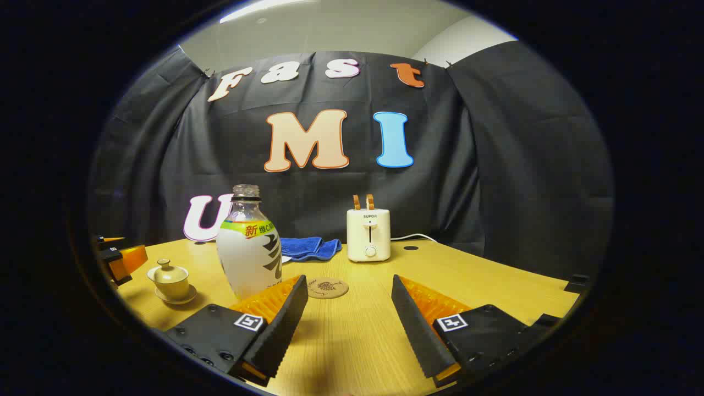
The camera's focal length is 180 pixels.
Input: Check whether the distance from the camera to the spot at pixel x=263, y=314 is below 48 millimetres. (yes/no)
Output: no
